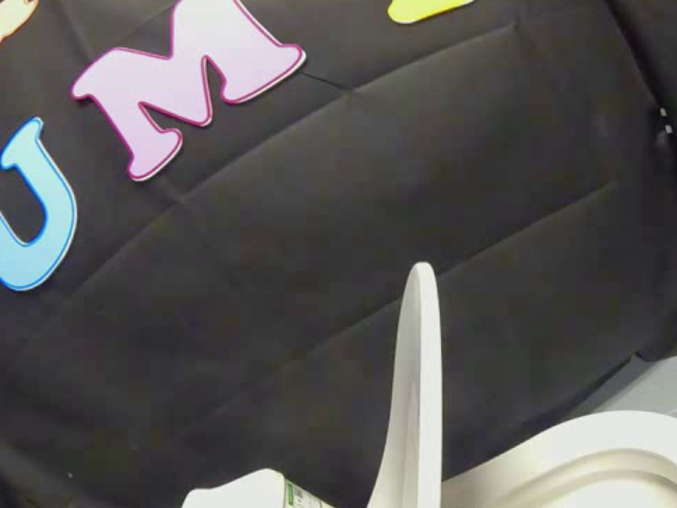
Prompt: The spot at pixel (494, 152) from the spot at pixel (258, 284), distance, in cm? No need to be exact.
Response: Straight line: 50 cm.

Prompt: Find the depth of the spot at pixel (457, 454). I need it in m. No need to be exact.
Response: Somewhere near 0.99 m.

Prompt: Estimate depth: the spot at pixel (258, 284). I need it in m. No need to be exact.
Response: About 0.82 m from the camera.

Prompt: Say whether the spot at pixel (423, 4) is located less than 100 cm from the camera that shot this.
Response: yes

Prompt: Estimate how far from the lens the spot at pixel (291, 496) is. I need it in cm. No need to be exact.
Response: Around 52 cm.

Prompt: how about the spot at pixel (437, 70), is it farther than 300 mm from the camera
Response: yes

